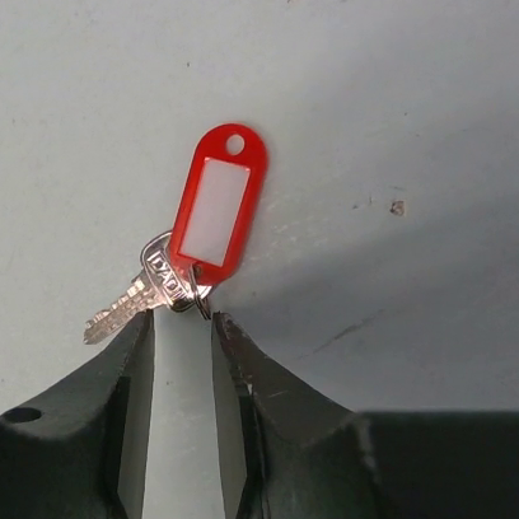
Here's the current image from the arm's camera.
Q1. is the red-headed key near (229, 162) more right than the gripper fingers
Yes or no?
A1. yes

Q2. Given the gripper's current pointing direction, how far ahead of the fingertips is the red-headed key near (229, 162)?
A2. 3.6 centimeters

